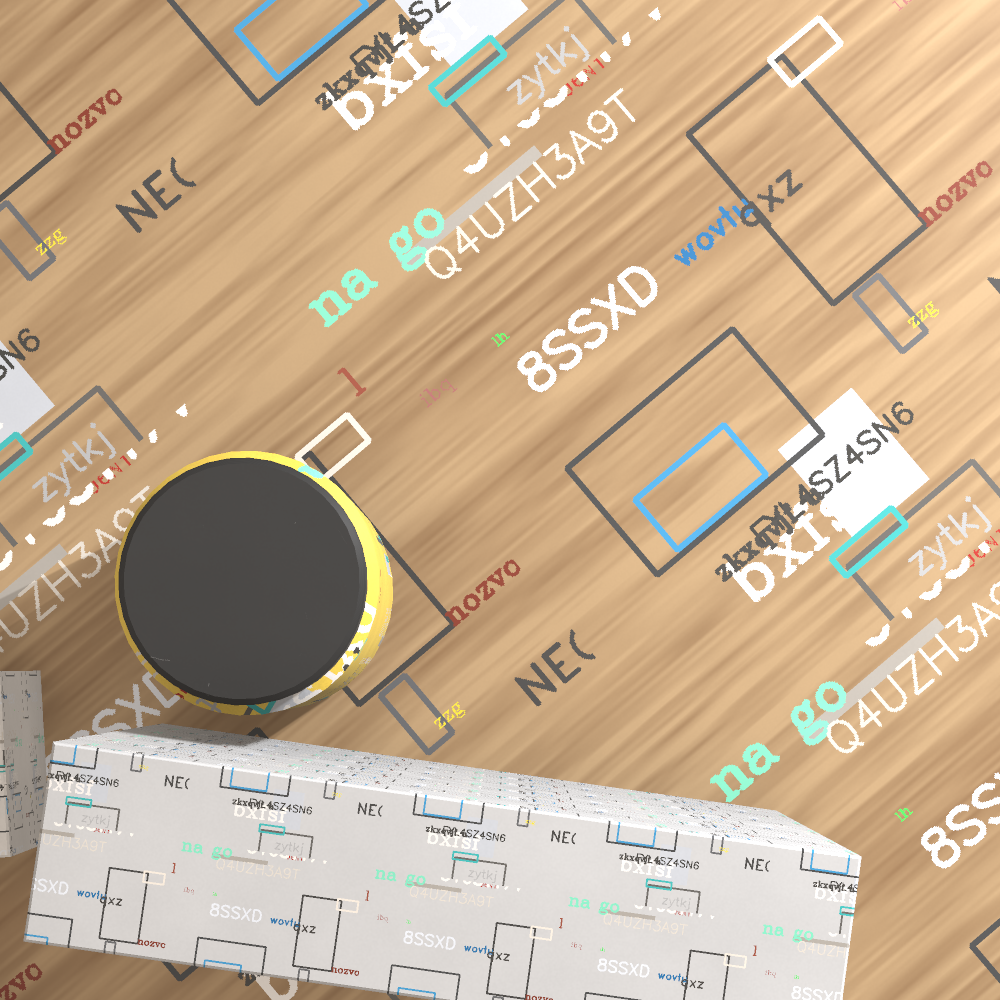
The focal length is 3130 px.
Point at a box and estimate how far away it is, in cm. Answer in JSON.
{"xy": [428, 875], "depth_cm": 86.1}
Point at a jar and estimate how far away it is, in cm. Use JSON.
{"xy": [252, 584], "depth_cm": 99.1}
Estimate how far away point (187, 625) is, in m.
0.99
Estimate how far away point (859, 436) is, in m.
1.14
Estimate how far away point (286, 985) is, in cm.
113.4
